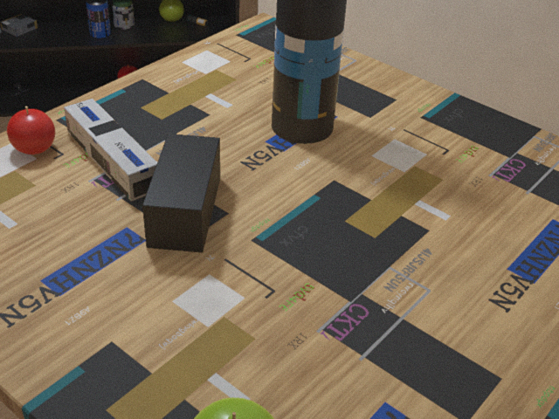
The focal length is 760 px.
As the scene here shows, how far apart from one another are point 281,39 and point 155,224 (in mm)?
296

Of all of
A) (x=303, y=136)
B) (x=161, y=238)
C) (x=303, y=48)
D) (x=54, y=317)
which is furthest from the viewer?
(x=303, y=136)

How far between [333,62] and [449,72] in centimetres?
26.1

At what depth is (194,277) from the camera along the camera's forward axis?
2.730 ft

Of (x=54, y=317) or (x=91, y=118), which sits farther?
(x=91, y=118)

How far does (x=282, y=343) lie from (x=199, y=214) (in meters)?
0.169

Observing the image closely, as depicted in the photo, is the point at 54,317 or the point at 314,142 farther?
the point at 314,142

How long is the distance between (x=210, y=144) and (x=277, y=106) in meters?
0.148

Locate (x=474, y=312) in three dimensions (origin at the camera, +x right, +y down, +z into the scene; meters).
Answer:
(0.208, 0.110, 0.809)

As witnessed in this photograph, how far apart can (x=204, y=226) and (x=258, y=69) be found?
16.35 inches

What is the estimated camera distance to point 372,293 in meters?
0.824

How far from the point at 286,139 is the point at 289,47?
0.138 m

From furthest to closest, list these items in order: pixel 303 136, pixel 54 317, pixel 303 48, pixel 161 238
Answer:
pixel 303 136 > pixel 303 48 > pixel 161 238 > pixel 54 317

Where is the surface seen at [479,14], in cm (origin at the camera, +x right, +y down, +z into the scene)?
(28.4, -27.6, 107.4)

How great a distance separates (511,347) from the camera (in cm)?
77.4

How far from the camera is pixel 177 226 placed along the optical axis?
839 mm

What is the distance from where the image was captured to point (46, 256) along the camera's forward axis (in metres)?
0.848

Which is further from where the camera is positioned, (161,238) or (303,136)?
(303,136)

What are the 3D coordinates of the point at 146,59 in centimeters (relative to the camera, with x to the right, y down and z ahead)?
(-47.8, -53.7, 272.1)

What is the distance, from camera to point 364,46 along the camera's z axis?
4.062ft

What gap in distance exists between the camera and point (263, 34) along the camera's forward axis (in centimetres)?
128.6

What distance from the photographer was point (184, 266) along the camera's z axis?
0.844 metres

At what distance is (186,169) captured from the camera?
0.877 metres
